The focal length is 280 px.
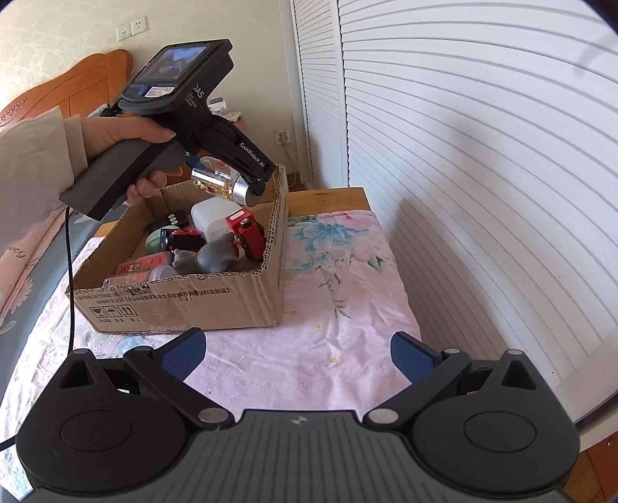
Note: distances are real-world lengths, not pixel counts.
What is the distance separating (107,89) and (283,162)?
108.8 centimetres

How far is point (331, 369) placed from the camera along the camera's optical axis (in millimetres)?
245

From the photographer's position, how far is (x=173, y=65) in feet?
0.619

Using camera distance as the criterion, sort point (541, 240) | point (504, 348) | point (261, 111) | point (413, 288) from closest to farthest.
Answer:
point (541, 240), point (504, 348), point (413, 288), point (261, 111)

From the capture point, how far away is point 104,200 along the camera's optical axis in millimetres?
193

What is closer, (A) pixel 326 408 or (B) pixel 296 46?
(A) pixel 326 408

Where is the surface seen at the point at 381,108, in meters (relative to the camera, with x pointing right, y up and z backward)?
(0.162, 0.312, -0.494)

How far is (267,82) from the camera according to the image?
1.284m

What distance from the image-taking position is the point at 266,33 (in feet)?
3.608

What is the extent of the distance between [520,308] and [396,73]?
41.1 centimetres

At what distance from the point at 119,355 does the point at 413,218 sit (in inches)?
20.21

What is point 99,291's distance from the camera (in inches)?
9.74

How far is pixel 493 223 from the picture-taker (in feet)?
0.943

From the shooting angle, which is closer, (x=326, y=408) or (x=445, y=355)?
(x=445, y=355)

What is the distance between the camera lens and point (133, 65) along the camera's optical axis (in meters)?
1.026

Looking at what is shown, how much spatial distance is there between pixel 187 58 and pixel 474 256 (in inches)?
15.83

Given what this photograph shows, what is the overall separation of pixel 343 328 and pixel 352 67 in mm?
602

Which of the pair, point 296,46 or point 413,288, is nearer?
point 413,288

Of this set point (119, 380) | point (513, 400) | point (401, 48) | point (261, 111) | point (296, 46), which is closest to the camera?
point (513, 400)

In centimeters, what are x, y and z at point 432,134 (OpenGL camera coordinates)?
(19.8, 19.4, -36.3)

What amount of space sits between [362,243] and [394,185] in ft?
0.798

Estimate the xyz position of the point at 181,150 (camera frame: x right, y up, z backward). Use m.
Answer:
(-0.114, 0.111, -0.246)

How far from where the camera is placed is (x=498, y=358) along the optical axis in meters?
0.306
